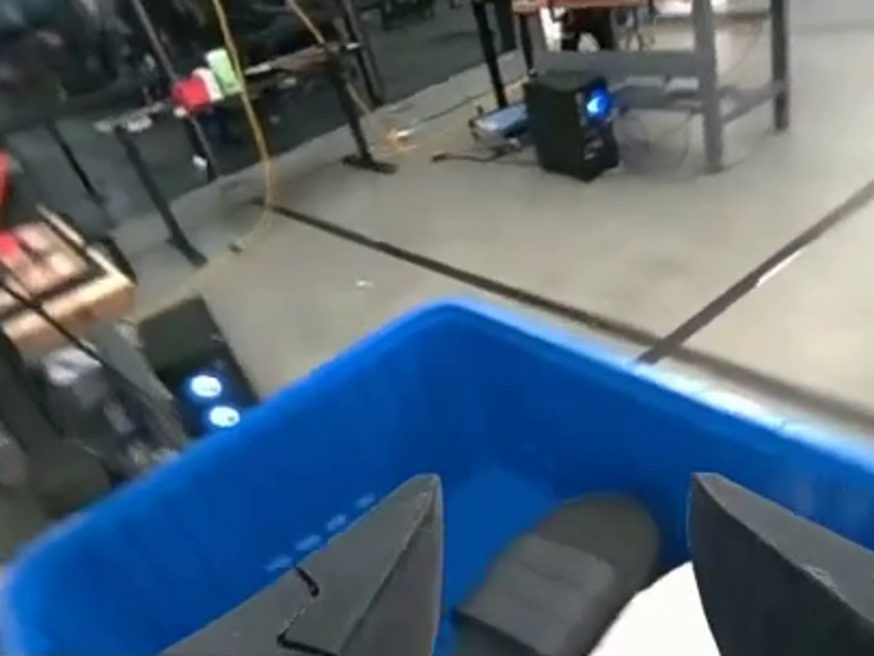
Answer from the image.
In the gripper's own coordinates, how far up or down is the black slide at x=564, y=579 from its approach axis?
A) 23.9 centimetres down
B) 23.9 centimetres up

A)

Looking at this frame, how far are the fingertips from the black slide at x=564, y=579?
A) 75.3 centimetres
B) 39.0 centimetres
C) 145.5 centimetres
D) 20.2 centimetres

B)

